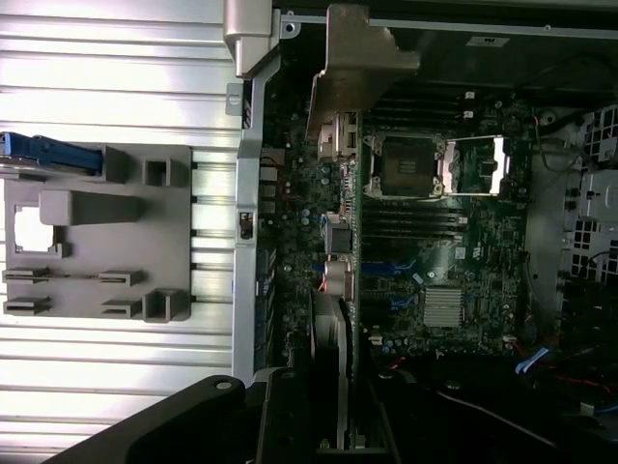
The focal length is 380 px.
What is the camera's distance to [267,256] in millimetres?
332

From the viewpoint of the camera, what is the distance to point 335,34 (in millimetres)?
100

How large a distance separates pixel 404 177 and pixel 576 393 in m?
0.287

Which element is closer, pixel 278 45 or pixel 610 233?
pixel 278 45

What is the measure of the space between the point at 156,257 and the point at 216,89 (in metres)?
0.209

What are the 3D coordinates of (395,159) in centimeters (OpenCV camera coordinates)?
(9.8, -8.7, 42.6)

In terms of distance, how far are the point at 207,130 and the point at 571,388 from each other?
48.6 centimetres

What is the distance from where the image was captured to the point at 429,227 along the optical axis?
1.416 feet

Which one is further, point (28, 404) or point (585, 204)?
point (28, 404)

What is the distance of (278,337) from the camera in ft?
1.448

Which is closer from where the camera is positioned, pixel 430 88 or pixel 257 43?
pixel 257 43

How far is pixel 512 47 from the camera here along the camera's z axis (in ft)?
1.046

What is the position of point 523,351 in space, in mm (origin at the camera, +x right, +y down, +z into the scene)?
(251, 133, 438)

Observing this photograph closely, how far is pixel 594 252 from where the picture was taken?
16.20 inches

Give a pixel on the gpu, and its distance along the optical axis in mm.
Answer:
(340,320), 130 mm

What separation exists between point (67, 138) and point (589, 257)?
61.5 centimetres

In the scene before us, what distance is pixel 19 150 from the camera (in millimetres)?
289

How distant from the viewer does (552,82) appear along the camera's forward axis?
1.286ft
